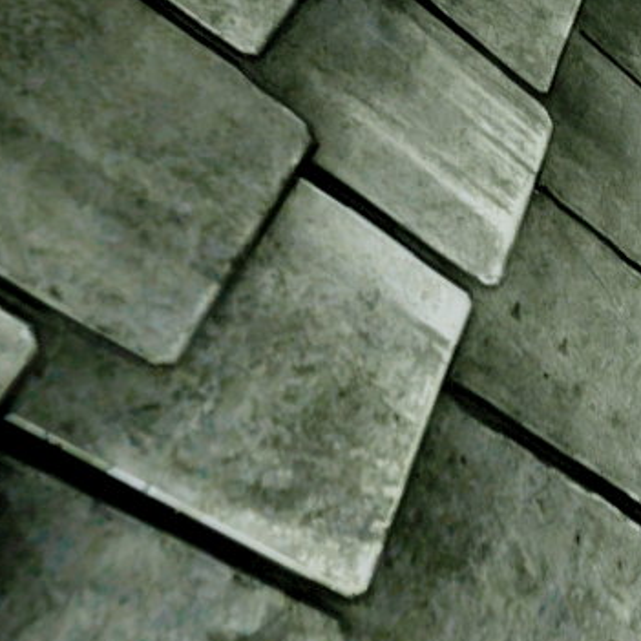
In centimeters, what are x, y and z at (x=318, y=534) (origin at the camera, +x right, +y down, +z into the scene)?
(0, 42, 126)

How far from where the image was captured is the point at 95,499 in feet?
3.56

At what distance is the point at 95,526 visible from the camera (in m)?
1.08

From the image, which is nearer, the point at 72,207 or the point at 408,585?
the point at 72,207

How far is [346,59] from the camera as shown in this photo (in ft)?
4.77

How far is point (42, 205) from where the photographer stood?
110 centimetres

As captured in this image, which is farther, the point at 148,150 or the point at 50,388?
the point at 148,150

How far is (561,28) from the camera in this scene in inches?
73.0

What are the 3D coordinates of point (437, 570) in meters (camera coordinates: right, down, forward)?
(0.25, 0.53, 1.36)

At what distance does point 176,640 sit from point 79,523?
27 centimetres

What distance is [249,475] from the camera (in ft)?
3.96

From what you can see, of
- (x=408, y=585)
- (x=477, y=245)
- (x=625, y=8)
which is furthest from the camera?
(x=625, y=8)

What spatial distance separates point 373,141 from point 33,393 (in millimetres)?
941

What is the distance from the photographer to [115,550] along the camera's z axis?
3.59ft

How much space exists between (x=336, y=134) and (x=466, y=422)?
77 cm

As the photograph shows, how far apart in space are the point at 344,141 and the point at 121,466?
0.87m

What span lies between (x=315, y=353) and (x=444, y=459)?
1.32 ft

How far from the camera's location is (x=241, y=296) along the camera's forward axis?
125 cm

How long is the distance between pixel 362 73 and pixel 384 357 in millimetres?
738

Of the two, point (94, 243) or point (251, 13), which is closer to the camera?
point (94, 243)

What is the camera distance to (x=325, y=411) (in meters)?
1.30

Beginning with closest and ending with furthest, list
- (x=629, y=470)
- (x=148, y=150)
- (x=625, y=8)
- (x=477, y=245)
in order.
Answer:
(x=148, y=150) → (x=477, y=245) → (x=629, y=470) → (x=625, y=8)

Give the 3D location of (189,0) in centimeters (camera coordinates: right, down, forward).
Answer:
(-31, -75, 128)
